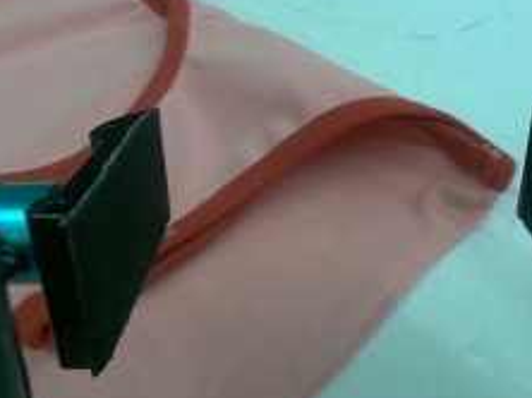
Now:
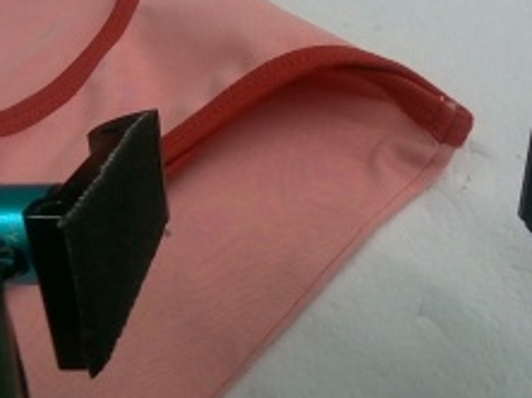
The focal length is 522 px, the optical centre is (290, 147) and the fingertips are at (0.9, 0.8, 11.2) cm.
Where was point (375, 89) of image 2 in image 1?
[422, 138]
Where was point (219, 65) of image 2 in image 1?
[271, 117]
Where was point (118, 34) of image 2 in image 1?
[169, 82]
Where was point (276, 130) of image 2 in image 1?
[328, 175]
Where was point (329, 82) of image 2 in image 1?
[378, 133]
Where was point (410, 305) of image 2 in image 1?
[463, 343]
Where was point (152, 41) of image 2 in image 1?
[202, 91]
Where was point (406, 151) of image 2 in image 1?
[452, 195]
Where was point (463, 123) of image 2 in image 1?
[506, 169]
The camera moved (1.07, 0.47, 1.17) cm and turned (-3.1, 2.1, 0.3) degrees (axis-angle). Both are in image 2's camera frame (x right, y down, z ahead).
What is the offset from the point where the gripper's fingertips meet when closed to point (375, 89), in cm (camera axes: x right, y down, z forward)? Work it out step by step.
Match in image 1: (422, 138)
Lens distortion: small
Corrected for the turn = (422, 138) rotated by (3.1, -2.1, -0.3) degrees = (402, 109)
Parallax in x = 402 - 375 = 27 px
Pixels from centre = 402 - 290 = 112 px
Depth = (focal length * move right - pixels from centre * move ahead) / parallax = (522 * 1.07 - 112 * 1.17) / 27 = (558.54 - 131.04) / 27 = 427.5 / 27 = 15.8 cm
Right of the camera = (x - centre x) * depth / focal length = (375 - 290) * 15.8 / 522 = 2.6 cm
Down from the camera = (y - centre y) * depth / focal length = (89 - 147) * 15.8 / 522 = -1.8 cm
Offset = (right, down, depth) - fingertips = (2.6, -1.8, 15.8) - (0.9, 0.8, 11.2) = (1.7, -2.6, 4.6) cm
Between the fingers? no
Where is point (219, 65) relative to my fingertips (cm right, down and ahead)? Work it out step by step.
Match in image 1: (271, 117)
Lens distortion: small
Corrected for the turn = (271, 117) rotated by (3.1, -2.1, -0.3) degrees = (251, 89)
Parallax in x = 251 - 219 = 32 px
Pixels from centre = 251 - 290 = -39 px
Depth = (focal length * move right - pixels from centre * move ahead) / parallax = (522 * 1.07 - (-39) * 1.17) / 32 = (558.54 - (-45.63)) / 32 = 604.17 / 32 = 18.9 cm
Right of the camera = (x - centre x) * depth / focal length = (219 - 290) * 18.9 / 522 = -2.6 cm
Down from the camera = (y - centre y) * depth / focal length = (65 - 147) * 18.9 / 522 = -3.0 cm
Offset = (right, down, depth) - fingertips = (-2.6, -3.0, 18.9) - (0.9, 0.8, 11.2) = (-3.5, -3.8, 7.7) cm
Between the fingers? no
